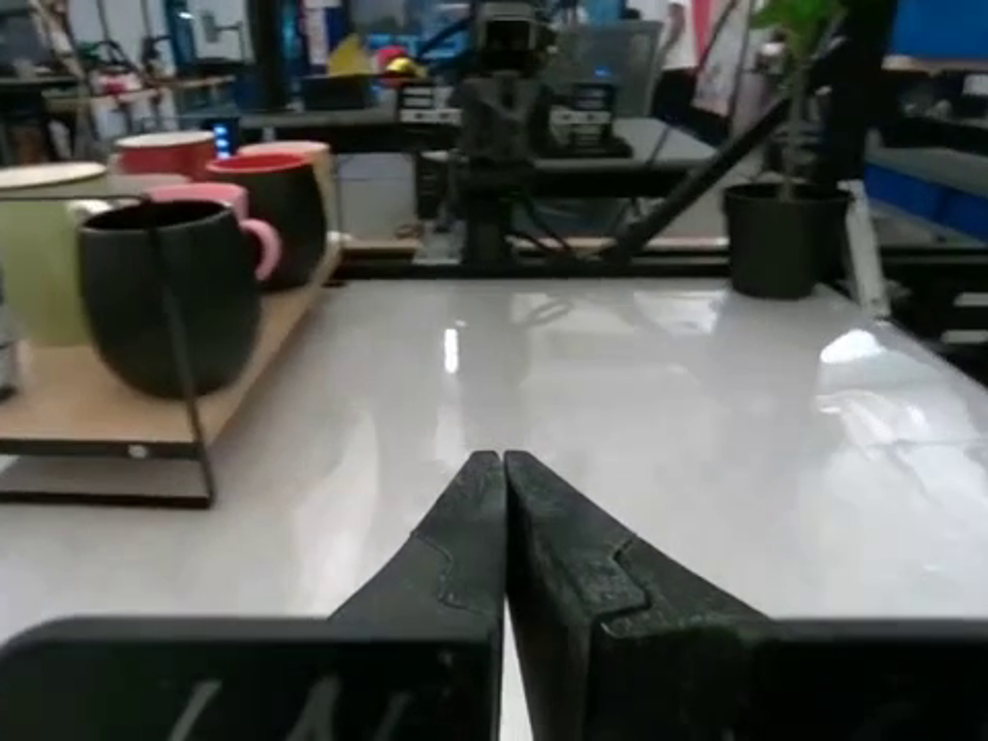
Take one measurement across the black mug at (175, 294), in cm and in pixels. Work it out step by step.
Physical span ≈ 9.8 cm
Endpoints: (85, 304), (257, 286)
Apparent span = sqrt((257 - 85)^2 + (304 - 286)^2) = 173 px
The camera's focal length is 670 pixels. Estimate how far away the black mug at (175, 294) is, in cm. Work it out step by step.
Depth = focal length * physical span / apparent span = 670 * 9.8 / 173 = 38.0 cm
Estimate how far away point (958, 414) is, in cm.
45.4
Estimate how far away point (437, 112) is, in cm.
56.0
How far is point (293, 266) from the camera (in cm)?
58.1
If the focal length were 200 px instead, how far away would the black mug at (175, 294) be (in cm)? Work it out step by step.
Depth = focal length * physical span / apparent span = 200 * 9.8 / 173 = 11.3 cm
